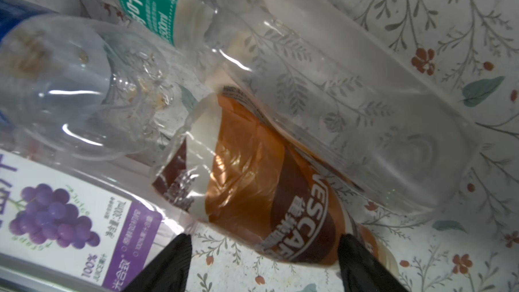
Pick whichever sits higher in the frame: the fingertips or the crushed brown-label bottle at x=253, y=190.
the crushed brown-label bottle at x=253, y=190

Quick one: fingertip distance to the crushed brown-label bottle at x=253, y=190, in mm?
31

